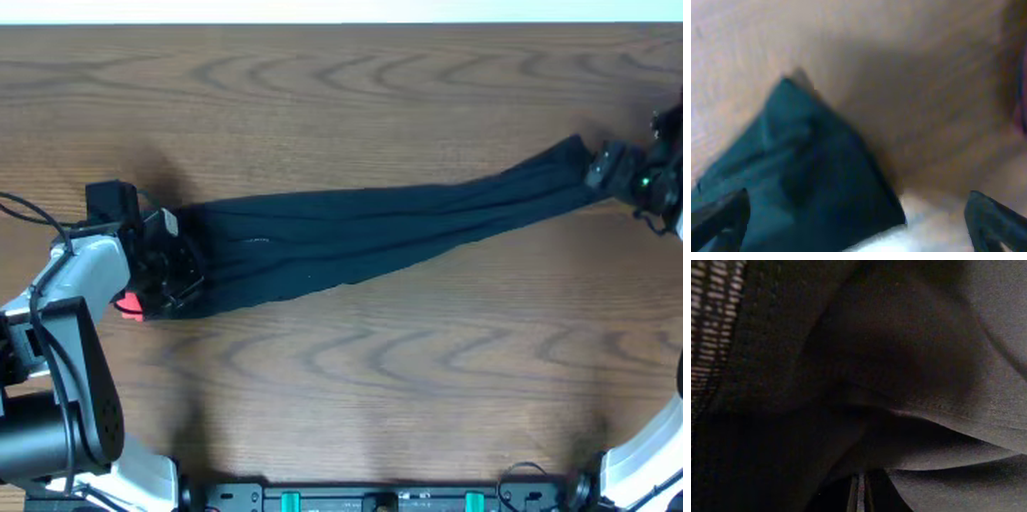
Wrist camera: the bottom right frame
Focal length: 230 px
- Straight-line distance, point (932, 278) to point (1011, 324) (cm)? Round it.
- 5 cm
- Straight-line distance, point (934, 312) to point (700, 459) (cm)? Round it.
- 9 cm
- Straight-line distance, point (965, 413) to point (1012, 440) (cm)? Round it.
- 4 cm
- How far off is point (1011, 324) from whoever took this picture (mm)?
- 103 mm
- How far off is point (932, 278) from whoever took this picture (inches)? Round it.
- 3 in
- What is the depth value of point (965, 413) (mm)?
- 105 mm
